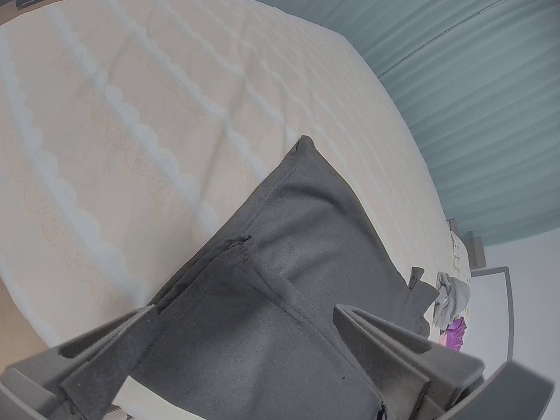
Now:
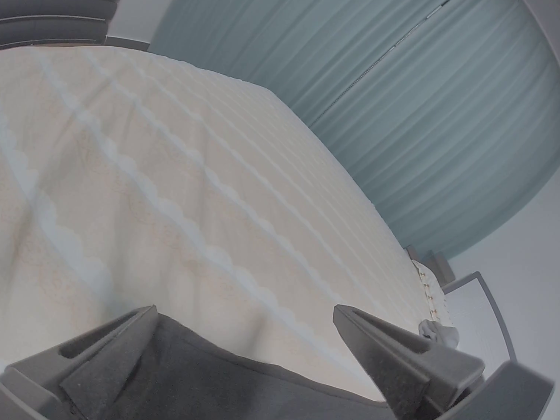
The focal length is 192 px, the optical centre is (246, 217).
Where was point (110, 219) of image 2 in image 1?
[277, 96]
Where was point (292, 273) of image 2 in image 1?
[354, 157]
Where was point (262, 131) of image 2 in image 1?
[339, 74]
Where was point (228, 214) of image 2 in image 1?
[324, 114]
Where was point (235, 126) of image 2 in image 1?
[322, 66]
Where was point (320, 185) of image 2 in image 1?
[378, 124]
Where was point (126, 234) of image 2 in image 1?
[285, 104]
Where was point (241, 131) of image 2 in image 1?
[326, 70]
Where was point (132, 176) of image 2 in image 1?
[281, 81]
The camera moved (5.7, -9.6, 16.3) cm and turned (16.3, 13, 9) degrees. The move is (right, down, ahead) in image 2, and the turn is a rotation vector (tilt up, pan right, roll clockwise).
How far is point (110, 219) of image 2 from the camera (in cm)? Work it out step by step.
Same point in image 1: (277, 96)
Lens distortion: too large to triangulate
Estimated depth: about 11.4 cm
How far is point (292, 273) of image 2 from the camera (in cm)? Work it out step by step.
Same point in image 1: (354, 157)
Lens distortion: too large to triangulate
Estimated depth: about 20.4 cm
